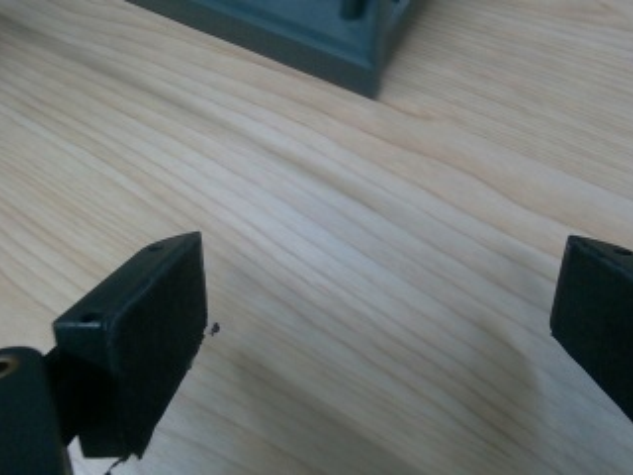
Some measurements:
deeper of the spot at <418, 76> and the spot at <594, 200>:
spot at <418, 76>
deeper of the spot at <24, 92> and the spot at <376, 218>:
spot at <24, 92>
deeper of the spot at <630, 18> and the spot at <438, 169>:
spot at <630, 18>
